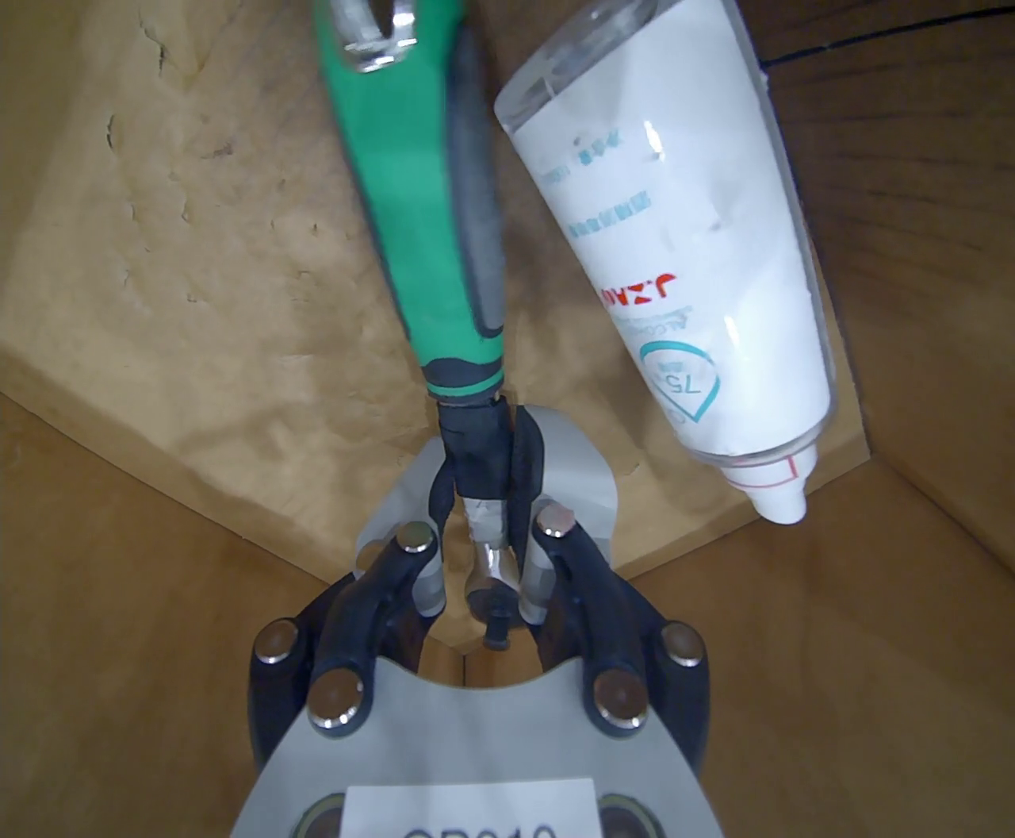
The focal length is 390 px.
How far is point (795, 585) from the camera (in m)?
0.136
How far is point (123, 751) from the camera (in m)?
0.096
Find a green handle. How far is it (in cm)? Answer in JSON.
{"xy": [414, 123], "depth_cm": 6.1}
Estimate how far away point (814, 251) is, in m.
0.100
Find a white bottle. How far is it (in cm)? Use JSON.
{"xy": [639, 121], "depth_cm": 5.5}
